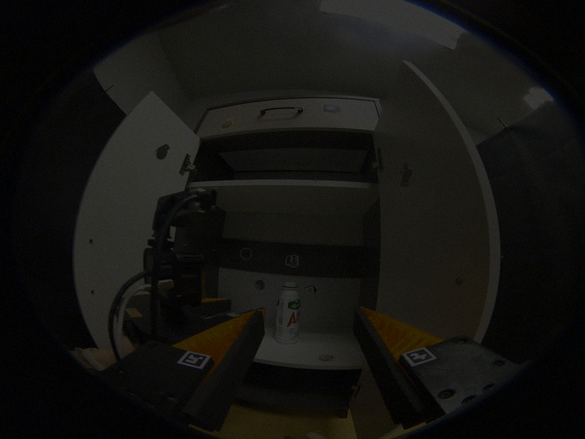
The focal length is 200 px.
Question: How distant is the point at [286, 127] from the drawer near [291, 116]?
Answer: About 0.047m

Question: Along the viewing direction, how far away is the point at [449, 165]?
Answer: About 0.134m

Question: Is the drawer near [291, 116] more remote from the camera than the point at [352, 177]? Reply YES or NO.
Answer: NO

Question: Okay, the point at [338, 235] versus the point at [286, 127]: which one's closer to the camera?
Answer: The point at [286, 127]

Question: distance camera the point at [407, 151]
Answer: About 0.226m

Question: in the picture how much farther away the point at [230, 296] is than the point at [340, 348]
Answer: About 0.206m

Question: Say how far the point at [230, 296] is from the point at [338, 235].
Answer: About 0.431m

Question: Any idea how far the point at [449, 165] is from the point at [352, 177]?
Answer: About 0.549m

